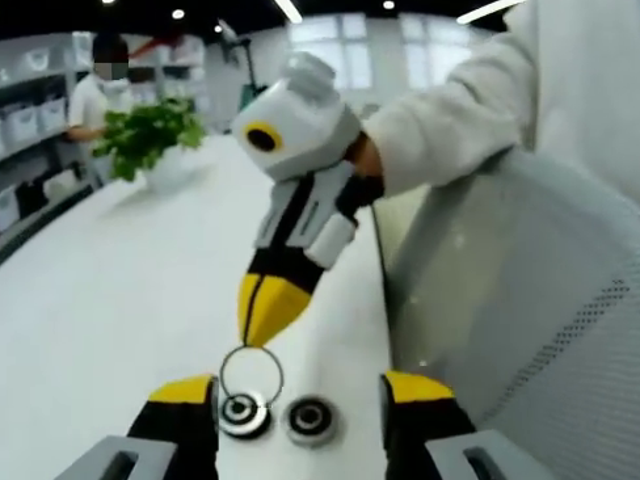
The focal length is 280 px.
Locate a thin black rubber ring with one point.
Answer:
[281, 371]

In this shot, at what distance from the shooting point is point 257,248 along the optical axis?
205mm

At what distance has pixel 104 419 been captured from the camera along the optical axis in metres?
0.168

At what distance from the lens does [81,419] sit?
15.9cm

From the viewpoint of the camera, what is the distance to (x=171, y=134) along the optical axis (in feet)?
2.215

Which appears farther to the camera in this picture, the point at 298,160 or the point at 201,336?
the point at 201,336

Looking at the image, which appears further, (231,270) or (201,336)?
(231,270)

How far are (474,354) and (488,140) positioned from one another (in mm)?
177

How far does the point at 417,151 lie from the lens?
217 millimetres

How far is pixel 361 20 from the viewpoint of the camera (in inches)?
152.45

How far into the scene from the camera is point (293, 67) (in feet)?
0.504

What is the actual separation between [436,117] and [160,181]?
0.809 meters

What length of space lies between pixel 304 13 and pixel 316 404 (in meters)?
5.624

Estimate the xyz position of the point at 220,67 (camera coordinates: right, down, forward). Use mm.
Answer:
(-1625, -3007, 3937)

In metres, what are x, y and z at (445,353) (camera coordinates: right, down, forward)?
(0.108, 0.094, 0.205)

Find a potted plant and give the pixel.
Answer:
(144, 137)

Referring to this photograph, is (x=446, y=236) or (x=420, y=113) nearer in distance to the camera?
(x=420, y=113)

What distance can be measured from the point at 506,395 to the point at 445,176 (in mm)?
188

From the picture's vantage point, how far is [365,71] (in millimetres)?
4382
